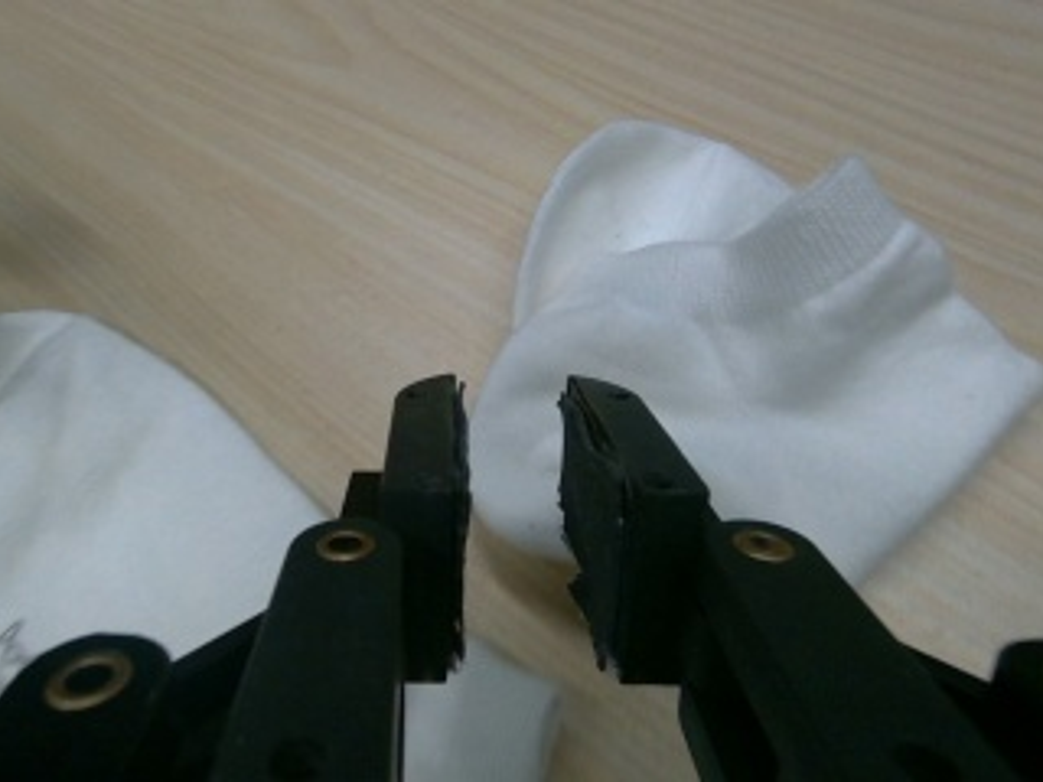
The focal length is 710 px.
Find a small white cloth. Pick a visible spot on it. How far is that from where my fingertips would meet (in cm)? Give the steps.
Where the fingertips would meet: pixel (504, 431), depth ~ 11.2 cm
Small white cloth: pixel (744, 298), depth ~ 13.3 cm
Ahead = object depth - fingertip depth = 13.3 - 11.2 = 2.1 cm
Right of the fingertips ~ 4.7 cm
Down from the fingertips ~ -2.4 cm
Total distance = sqrt(ahead**2 + right**2 + down**2) = sqrt(2.1**2 + 4.7**2 + (-2.4)**2) = 5.7 cm
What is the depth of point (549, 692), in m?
0.122
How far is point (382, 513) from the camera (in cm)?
7.2
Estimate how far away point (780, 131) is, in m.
0.178
